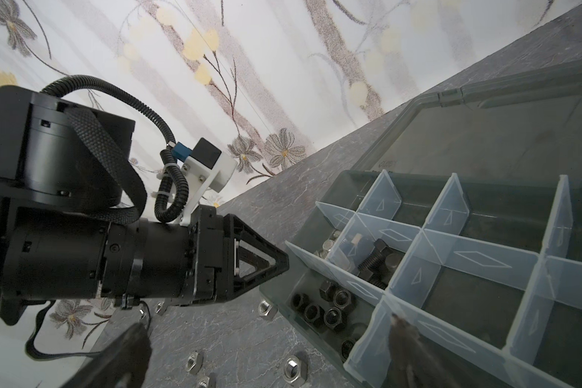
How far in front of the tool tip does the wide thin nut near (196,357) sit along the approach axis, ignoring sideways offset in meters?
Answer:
0.163 m in the pointing direction.
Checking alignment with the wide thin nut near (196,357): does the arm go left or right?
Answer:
Left, as far as I can tell.
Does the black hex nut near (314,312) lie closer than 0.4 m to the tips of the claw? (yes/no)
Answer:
Yes
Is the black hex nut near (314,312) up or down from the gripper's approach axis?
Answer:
It's down.
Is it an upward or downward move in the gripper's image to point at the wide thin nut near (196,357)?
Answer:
Shift down.
